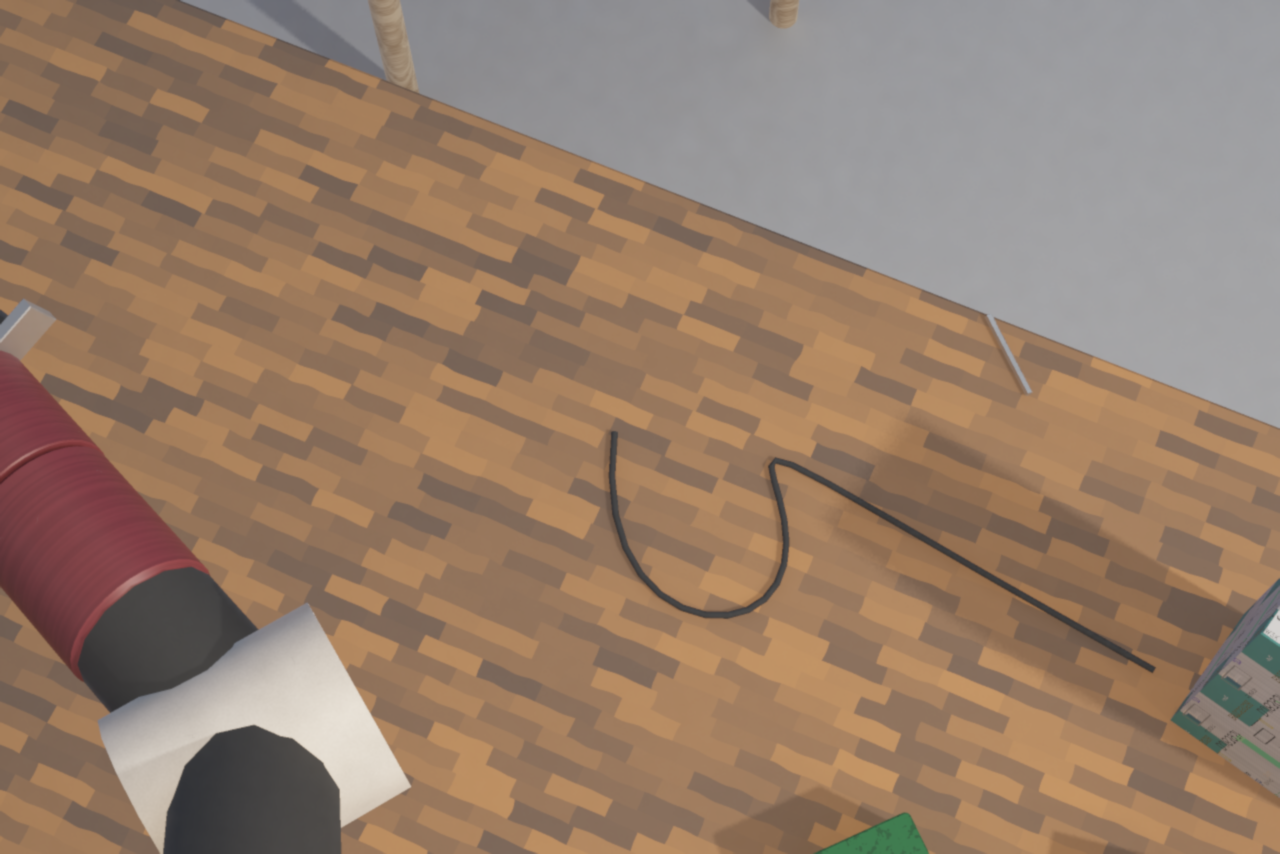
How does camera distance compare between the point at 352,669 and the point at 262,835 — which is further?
the point at 352,669

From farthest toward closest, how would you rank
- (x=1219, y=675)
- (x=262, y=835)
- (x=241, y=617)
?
(x=1219, y=675) → (x=241, y=617) → (x=262, y=835)

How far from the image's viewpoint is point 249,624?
79.1 centimetres

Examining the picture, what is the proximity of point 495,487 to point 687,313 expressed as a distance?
0.461 ft

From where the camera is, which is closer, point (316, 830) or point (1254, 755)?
point (316, 830)

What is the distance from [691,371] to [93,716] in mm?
354

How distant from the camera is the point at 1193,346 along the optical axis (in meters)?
1.96

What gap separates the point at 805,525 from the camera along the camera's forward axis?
1.09m

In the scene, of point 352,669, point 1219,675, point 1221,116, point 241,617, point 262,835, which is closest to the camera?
point 262,835

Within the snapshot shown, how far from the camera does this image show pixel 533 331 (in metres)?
1.13

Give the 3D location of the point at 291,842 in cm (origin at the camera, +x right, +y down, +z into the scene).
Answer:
(-11.3, 13.5, 68.8)

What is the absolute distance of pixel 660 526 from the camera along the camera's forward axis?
43.07 inches

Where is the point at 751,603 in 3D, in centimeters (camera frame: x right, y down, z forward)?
(5.7, 9.0, 107.7)

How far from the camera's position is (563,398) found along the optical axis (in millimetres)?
1119

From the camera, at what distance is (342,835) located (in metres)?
1.04

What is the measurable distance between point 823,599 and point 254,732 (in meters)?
0.41

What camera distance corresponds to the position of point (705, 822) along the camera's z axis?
1.04 m

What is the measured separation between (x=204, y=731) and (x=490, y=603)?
0.35 metres

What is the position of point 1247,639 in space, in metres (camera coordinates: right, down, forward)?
(0.270, 0.094, 0.942)

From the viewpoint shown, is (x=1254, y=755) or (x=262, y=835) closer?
(x=262, y=835)

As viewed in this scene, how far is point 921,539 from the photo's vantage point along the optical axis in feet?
3.57

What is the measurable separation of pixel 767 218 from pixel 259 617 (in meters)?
1.03

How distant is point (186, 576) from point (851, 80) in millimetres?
1385
